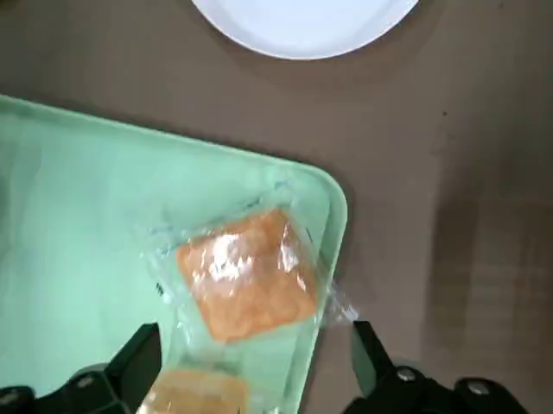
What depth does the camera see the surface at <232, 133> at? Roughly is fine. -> 0.25 metres
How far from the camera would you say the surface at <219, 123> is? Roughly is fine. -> 0.25 metres
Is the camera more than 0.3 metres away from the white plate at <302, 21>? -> no
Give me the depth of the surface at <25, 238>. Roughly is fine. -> 0.26 metres
